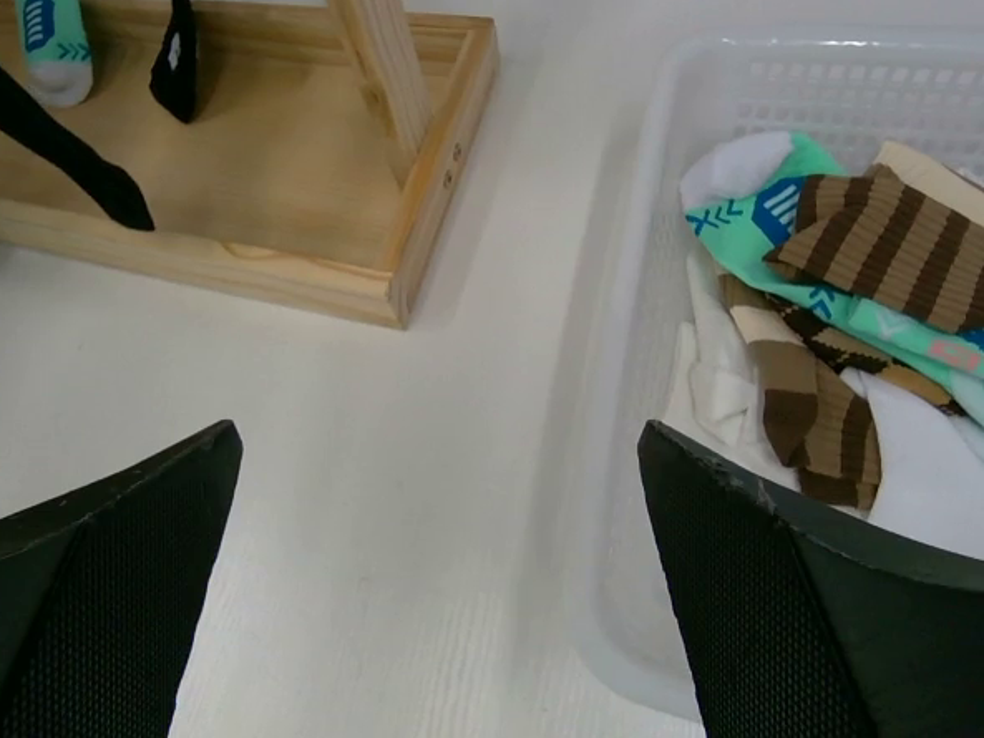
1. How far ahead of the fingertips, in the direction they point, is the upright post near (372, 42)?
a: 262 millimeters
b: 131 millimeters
a
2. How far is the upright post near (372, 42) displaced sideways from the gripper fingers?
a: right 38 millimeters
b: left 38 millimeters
b
